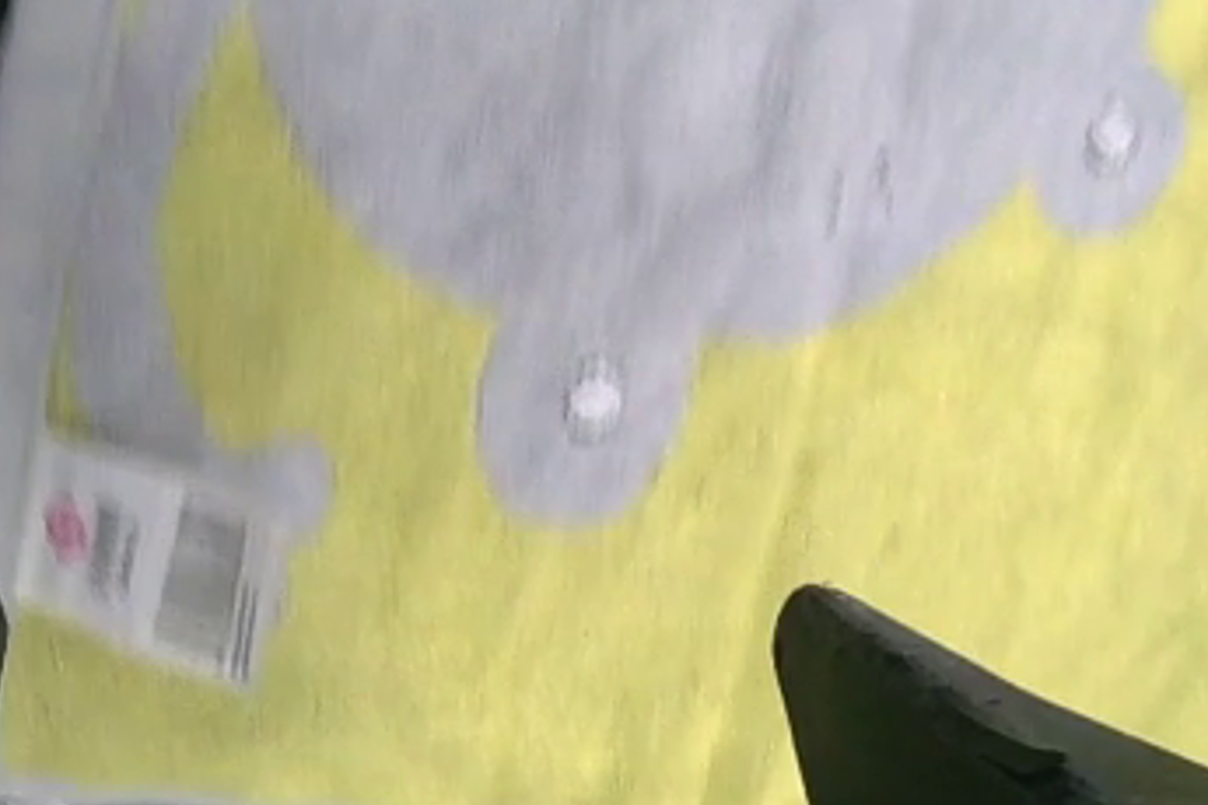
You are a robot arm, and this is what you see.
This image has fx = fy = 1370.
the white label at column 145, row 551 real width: 31 millimeters
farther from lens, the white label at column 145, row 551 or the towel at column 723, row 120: the towel
